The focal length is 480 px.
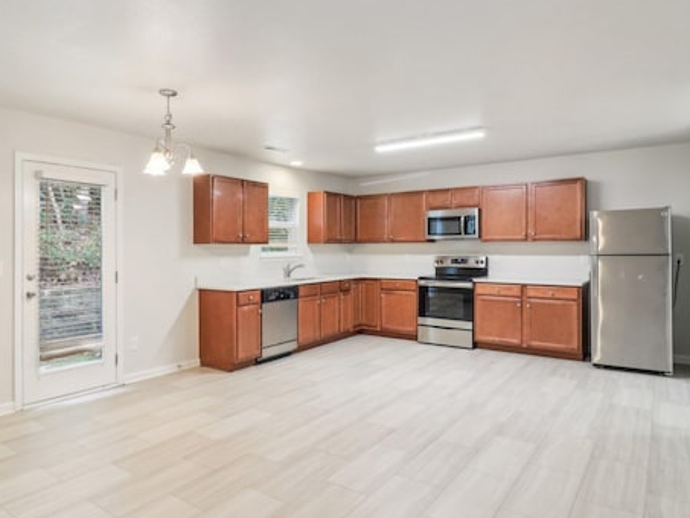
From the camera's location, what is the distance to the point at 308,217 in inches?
279

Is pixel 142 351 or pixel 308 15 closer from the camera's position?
pixel 308 15

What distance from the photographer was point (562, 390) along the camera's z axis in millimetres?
4514

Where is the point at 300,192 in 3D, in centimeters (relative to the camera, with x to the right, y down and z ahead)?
(-65, -97, 697)

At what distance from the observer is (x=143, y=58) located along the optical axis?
2.87m

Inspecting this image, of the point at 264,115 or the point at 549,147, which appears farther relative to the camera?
the point at 549,147

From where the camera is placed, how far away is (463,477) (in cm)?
284

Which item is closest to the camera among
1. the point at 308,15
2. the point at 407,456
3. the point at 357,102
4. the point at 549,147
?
the point at 308,15

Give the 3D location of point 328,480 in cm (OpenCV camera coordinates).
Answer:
(-10, 129, 278)

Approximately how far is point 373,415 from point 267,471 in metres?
1.19

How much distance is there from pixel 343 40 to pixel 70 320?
3.48m

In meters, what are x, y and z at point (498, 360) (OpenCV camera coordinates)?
(1.80, 1.19, 5.67)

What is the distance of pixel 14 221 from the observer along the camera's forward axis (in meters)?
3.90

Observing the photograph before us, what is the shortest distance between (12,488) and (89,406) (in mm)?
1399

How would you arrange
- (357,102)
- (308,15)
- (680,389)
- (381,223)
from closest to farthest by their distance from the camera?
(308,15)
(357,102)
(680,389)
(381,223)

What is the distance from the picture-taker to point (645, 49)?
9.50ft

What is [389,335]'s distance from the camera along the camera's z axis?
23.3ft

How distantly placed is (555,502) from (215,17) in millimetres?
3075

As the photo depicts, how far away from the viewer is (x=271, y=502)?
2.55m

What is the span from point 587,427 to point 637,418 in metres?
0.51

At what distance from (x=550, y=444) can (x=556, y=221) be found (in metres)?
3.33

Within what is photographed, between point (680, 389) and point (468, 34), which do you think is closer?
point (468, 34)

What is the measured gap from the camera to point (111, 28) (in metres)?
2.47
